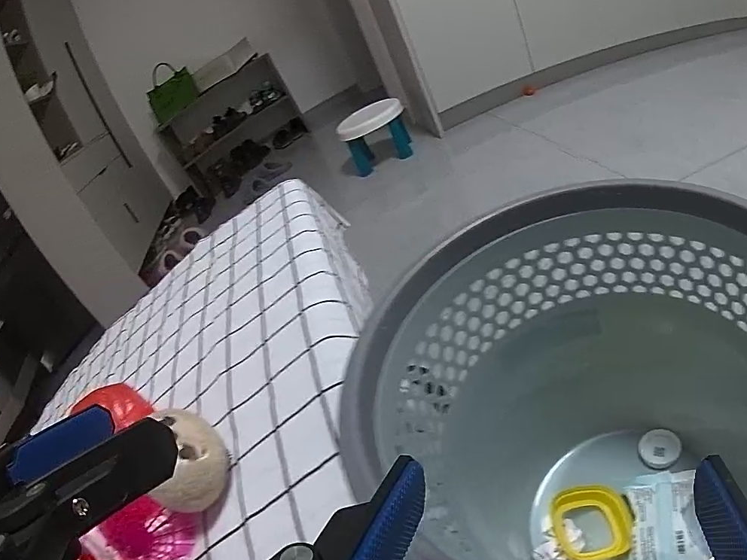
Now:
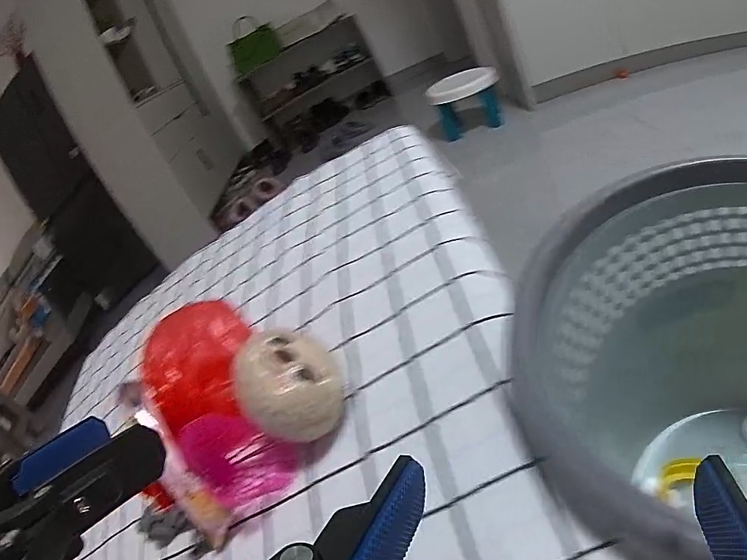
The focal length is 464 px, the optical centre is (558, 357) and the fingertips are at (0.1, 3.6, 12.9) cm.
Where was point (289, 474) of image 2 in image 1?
[191, 540]
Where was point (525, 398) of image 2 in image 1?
[353, 467]
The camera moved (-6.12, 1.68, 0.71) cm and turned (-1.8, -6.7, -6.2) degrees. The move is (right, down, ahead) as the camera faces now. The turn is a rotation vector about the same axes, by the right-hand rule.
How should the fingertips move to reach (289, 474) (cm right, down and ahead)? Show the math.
Match in image 1: (191, 540)
Lens distortion: too large to triangulate
Estimated depth ≈ 22.6 cm
Right of the camera ≈ -15.3 cm
Down from the camera ≈ 6.7 cm
Offset = (right, down, depth) − fingertips = (-15.3, 6.7, 22.6) − (0.1, 3.6, 12.9) = (-15.4, 3.1, 9.7) cm
Would closing now pinch that exact spot? no
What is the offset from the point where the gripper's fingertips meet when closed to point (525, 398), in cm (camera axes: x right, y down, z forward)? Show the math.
Match in image 1: (353, 467)
Lens distortion: too large to triangulate
Estimated depth ≈ 19.1 cm
Right of the camera = (x − centre x) × depth ÷ focal length = (525 − 558) × 19.1 ÷ 464 = -1.4 cm
Down from the camera = (y − centre y) × depth ÷ focal length = (398 − 357) × 19.1 ÷ 464 = 1.7 cm
Offset = (right, down, depth) − fingertips = (-1.4, 1.7, 19.1) − (0.1, 3.6, 12.9) = (-1.5, -1.9, 6.2) cm
Would closing now pinch that exact spot? no
